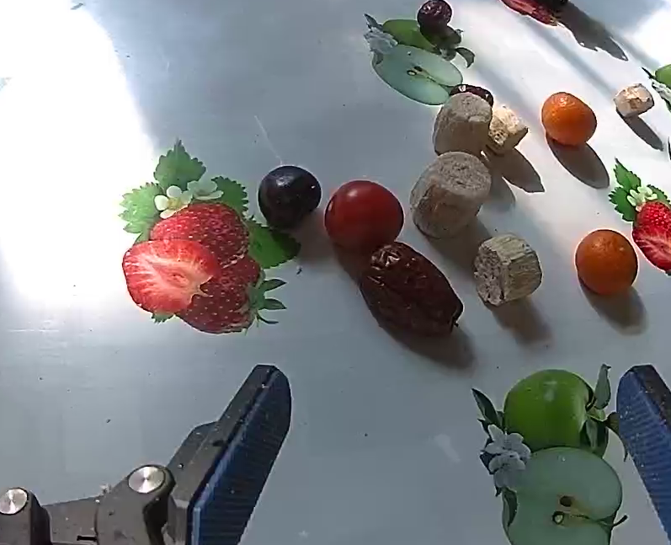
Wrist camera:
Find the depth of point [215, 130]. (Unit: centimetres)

Approximately 24.2 cm.

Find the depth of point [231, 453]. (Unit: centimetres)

Approximately 9.0 cm.

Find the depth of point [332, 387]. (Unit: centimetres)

Approximately 19.1 cm.

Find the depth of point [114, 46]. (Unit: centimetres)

Approximately 25.9 cm.

